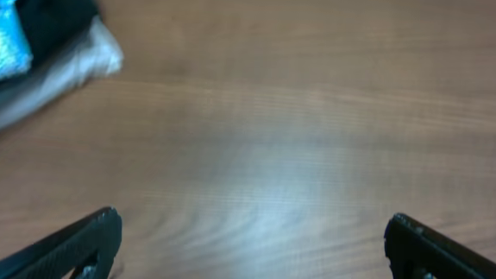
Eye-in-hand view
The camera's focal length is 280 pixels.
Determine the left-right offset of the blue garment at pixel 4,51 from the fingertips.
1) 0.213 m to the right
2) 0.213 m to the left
2)

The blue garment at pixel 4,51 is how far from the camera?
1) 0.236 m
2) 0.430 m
1)

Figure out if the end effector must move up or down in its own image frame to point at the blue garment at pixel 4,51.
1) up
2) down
1)

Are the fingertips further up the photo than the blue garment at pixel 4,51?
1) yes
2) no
2)

